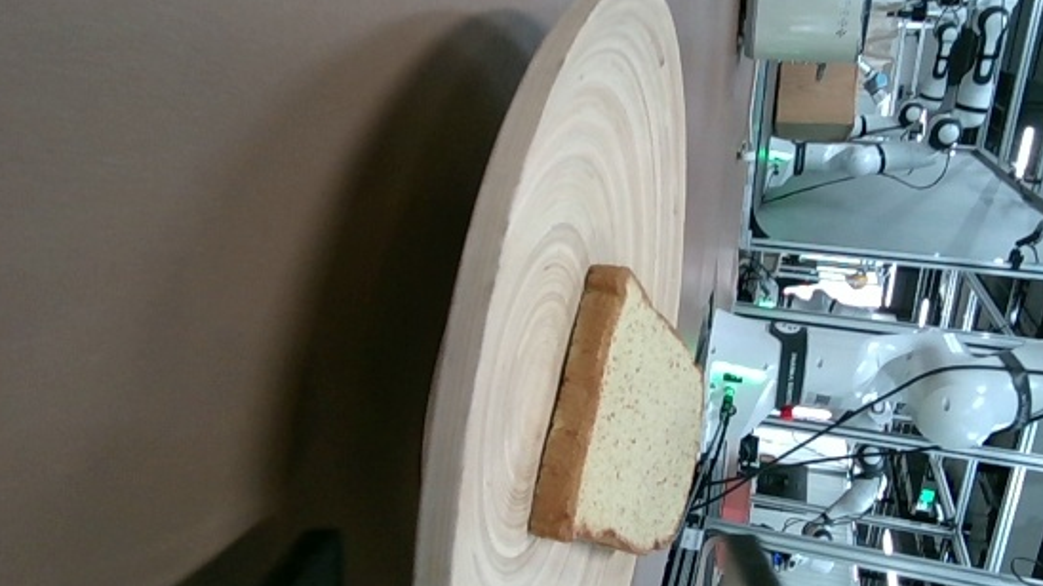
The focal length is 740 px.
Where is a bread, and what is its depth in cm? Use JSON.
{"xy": [621, 421], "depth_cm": 32.0}
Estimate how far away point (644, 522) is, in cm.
34.6
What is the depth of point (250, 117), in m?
0.132
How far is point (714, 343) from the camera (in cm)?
102.3
